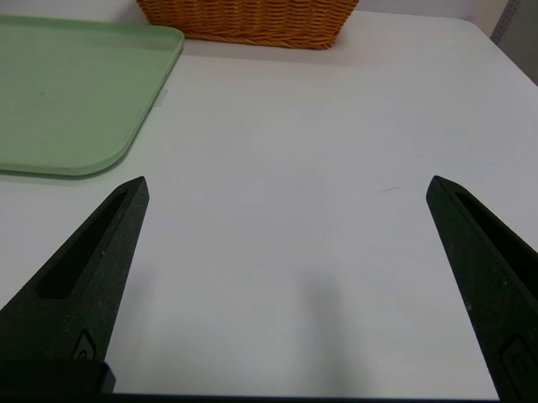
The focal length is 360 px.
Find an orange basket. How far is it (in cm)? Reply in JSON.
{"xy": [273, 23], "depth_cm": 41.5}
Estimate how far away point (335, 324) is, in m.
0.187
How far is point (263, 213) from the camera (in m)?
0.241
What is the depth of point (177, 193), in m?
0.250
